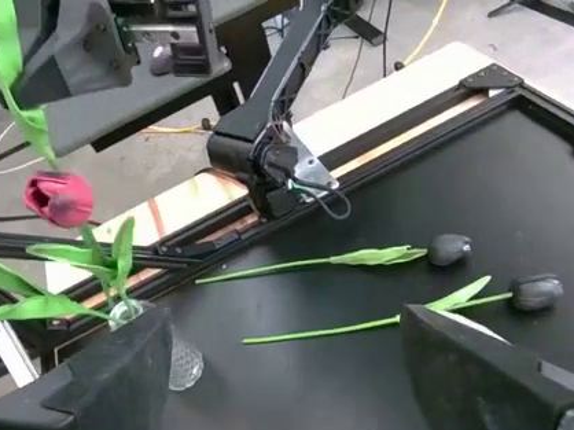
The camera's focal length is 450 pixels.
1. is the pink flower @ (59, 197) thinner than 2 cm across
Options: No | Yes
No
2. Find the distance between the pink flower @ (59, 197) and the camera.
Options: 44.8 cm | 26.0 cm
26.0 cm
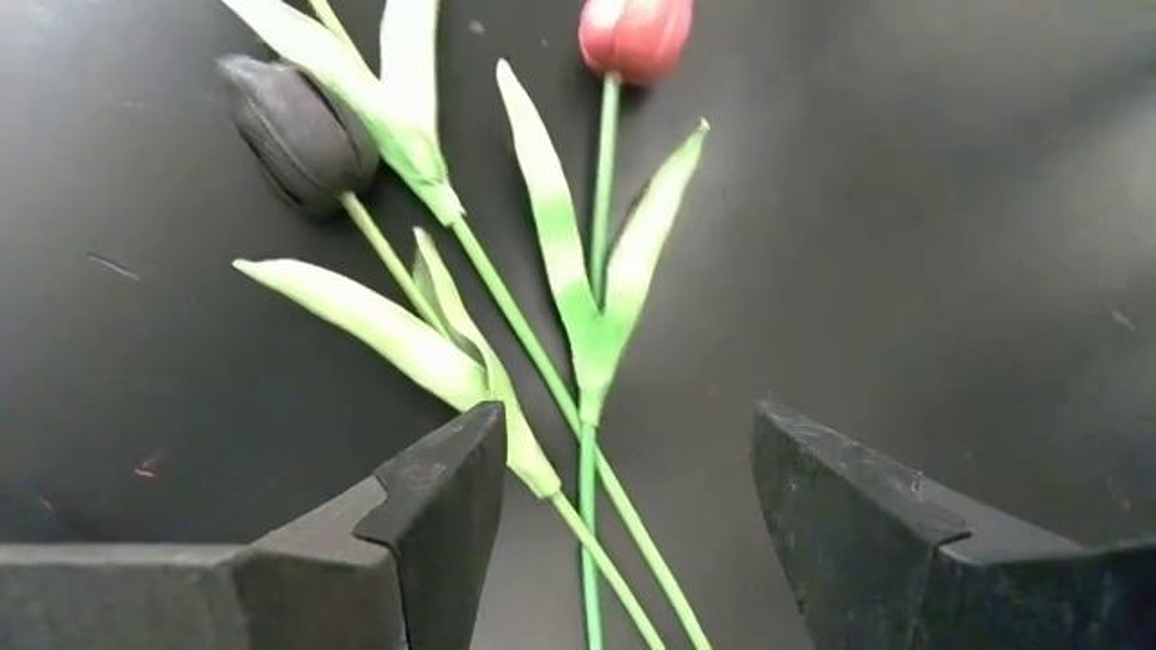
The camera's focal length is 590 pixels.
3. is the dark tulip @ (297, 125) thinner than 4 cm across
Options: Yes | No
Yes
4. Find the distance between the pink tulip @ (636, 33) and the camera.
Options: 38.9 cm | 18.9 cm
18.9 cm
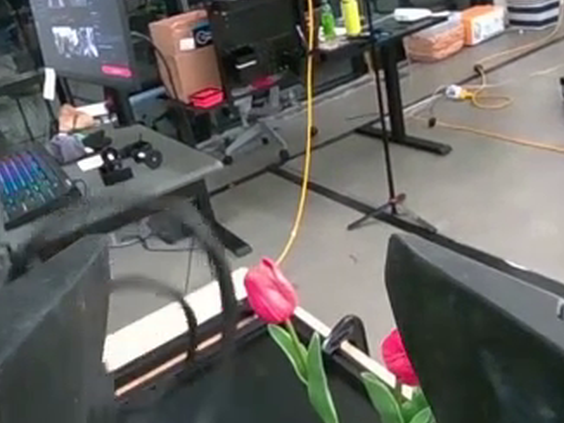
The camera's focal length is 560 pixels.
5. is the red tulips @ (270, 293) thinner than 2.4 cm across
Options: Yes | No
No
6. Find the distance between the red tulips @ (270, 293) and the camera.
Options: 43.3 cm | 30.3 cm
43.3 cm
